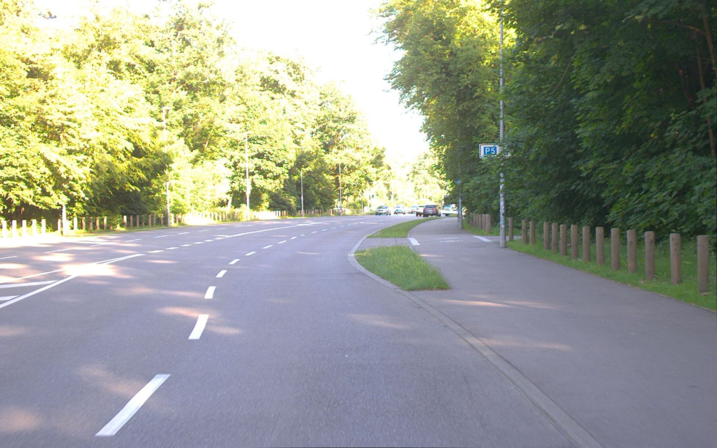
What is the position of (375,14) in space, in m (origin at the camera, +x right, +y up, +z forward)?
(0.99, 10.63, 66.68)

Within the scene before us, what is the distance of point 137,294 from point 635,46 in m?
11.7

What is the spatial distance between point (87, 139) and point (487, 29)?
20.8m

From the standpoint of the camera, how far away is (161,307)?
18.2 m

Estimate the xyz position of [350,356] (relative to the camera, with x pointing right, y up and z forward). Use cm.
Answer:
(-6, -135, 1267)

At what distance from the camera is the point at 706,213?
85.9 feet

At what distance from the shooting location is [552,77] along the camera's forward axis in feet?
118

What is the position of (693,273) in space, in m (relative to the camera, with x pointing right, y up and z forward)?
(5.33, -0.85, 20.21)

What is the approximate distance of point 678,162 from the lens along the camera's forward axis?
89.7 feet

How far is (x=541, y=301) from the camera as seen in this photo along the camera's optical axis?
60.1 ft

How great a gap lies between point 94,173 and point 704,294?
52025 mm

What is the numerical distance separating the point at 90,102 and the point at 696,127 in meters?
43.8

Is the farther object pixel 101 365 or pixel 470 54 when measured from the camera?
pixel 470 54

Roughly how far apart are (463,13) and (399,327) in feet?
157

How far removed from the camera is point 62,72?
6472 cm

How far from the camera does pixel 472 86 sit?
61.2 meters

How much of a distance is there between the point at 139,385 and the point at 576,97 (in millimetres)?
26315

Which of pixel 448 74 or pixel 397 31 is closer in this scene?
pixel 448 74

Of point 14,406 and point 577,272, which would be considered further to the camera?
point 577,272

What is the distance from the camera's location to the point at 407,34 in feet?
218

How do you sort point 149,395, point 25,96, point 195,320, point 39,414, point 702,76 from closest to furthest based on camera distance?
point 39,414
point 149,395
point 195,320
point 702,76
point 25,96

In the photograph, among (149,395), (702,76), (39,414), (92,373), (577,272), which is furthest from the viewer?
(702,76)

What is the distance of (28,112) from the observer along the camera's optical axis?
59.7 m
